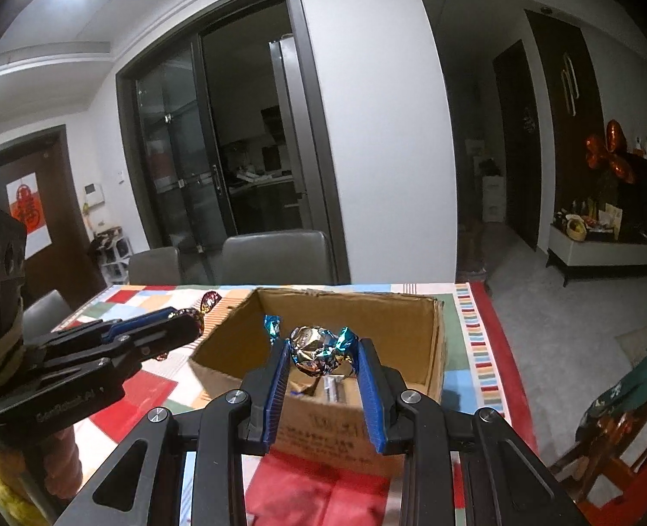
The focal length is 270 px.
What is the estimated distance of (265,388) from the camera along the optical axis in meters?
0.083

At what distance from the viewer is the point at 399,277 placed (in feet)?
4.719

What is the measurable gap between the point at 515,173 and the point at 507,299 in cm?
174.2

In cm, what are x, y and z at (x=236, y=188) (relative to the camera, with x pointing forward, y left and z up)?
(341.1, 117.7, 102.4)

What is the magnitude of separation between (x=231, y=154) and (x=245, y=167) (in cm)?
29.2

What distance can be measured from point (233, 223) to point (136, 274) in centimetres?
82.7

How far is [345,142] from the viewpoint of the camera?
120.0 cm

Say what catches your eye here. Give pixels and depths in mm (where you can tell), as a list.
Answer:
- wooden chair (622,426)
- blue-and-silver foil candy (314,348): 118 mm

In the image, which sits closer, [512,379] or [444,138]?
[512,379]

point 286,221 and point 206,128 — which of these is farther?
point 286,221

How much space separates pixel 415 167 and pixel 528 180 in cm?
191.2

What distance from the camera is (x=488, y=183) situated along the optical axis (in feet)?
9.000

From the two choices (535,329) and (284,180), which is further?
(284,180)

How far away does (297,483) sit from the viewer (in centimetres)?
22.5

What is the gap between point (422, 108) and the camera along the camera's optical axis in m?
1.029

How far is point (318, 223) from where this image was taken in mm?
1606

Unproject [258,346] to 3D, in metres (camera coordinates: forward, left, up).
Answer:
(0.347, 0.089, -0.114)

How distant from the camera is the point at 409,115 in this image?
106.2cm
